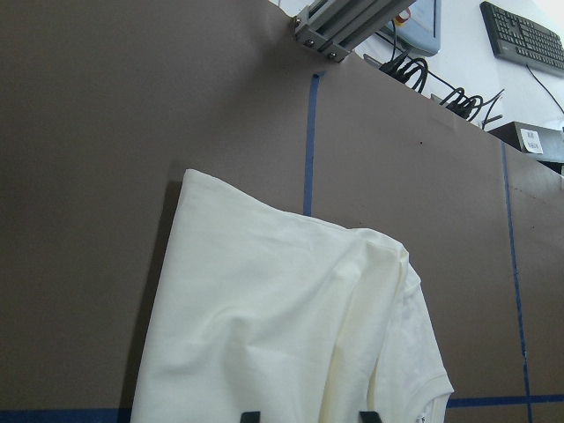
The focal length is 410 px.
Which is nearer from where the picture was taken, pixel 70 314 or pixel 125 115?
pixel 70 314

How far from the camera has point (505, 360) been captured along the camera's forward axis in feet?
1.808

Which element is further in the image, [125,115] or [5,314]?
[125,115]

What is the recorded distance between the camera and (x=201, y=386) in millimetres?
307

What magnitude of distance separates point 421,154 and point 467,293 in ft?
0.627

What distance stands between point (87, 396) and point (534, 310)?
62.7cm

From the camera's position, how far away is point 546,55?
3.819 ft

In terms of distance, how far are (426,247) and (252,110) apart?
27.4 cm

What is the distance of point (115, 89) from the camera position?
325 millimetres

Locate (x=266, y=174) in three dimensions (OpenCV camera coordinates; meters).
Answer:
(-0.015, -0.038, 0.392)

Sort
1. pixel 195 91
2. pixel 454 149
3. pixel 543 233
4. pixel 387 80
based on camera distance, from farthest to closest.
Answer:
1. pixel 543 233
2. pixel 454 149
3. pixel 387 80
4. pixel 195 91

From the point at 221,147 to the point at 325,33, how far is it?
0.596 feet

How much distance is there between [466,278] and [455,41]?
579 millimetres

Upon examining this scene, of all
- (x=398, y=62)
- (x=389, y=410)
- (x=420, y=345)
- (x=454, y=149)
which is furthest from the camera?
(x=398, y=62)

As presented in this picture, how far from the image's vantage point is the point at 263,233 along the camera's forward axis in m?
0.374

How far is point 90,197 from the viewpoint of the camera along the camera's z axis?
11.66 inches

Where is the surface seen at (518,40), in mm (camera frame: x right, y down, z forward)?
(615, -453, 1062)

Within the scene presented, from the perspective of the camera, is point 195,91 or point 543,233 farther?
point 543,233

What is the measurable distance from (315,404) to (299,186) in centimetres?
20.0

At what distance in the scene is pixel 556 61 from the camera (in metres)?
1.197

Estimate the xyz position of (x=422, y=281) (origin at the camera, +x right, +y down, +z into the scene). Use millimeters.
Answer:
(167, 81, 489)

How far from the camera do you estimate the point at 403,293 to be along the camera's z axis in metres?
0.463

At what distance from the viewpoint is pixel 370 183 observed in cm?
47.5
